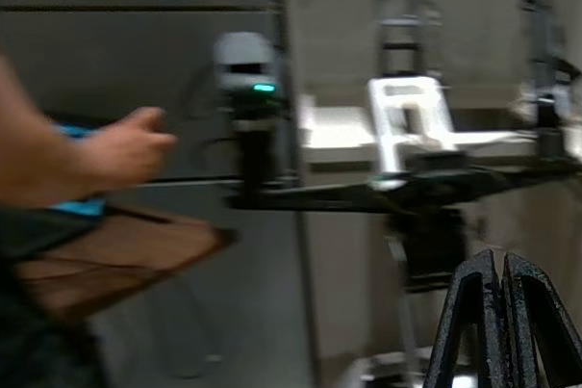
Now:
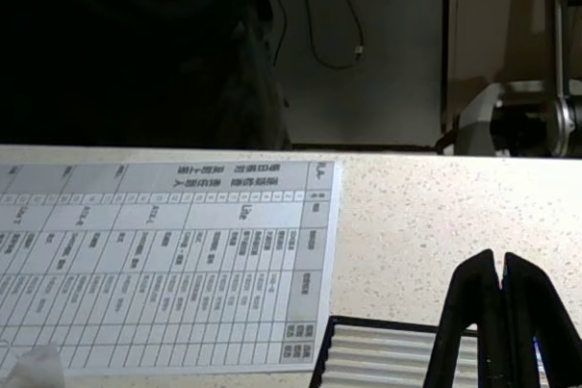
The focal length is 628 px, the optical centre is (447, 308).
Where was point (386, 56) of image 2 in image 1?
[256, 344]
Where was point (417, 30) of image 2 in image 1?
[283, 319]
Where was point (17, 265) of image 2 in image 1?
out of view
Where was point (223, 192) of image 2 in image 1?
out of view
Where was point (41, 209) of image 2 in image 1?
out of view
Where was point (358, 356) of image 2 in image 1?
out of view
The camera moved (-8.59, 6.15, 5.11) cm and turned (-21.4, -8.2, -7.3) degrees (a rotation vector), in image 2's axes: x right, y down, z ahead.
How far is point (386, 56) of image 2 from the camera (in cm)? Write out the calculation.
In image 1: (256, 344)
Lens distortion: small
Corrected for the turn = (256, 344) rotated by (21.4, 8.2, 7.3) degrees = (356, 86)
Disparity in x = 356 - 386 = -30 px
Pixels from centre = 356 - 447 = -91 px
Depth = (focal length × move right - pixels from centre × move ahead) / disparity = (628 × (-8.59) - (-91) × 5.11) / (-30) = (-5394.52 - (-465.01)) / (-30) = -4929.51 / (-30) = 164.3 cm
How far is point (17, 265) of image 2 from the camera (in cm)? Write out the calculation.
In image 1: out of view, so can't triangulate
Estimated depth ≈ 43.2 cm
